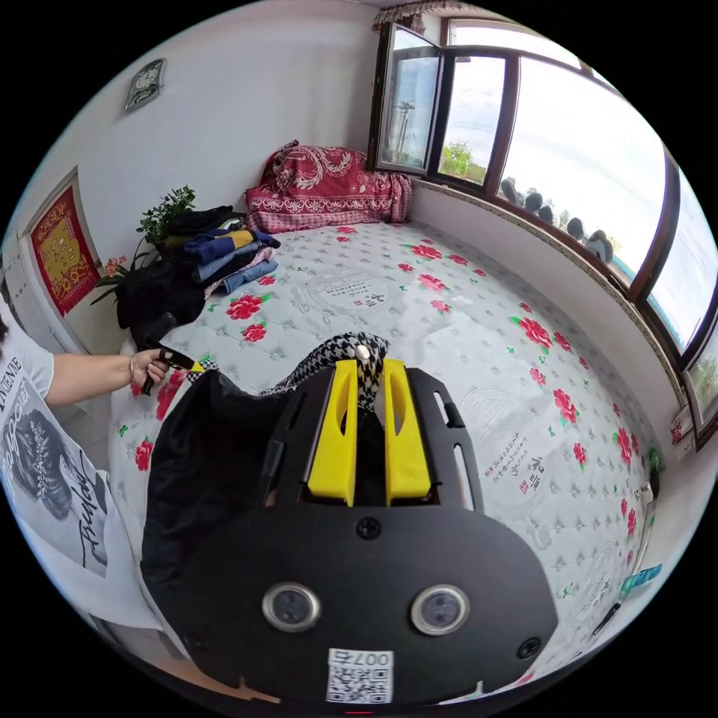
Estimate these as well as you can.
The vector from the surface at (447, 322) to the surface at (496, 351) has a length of 18.9 cm.
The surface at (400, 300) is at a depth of 70.5 cm.
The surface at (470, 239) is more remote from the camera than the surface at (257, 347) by 58.3 cm.
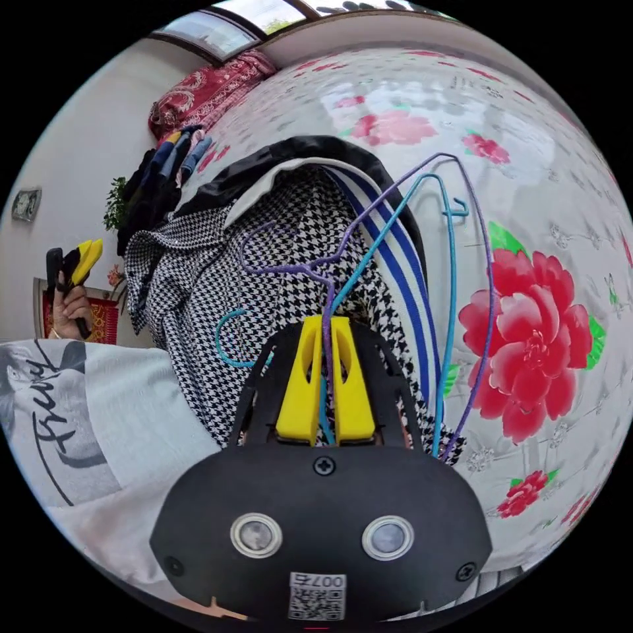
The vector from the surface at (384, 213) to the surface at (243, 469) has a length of 17.3 cm.
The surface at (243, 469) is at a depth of 4.2 cm.
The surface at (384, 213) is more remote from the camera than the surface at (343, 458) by 8.1 cm.
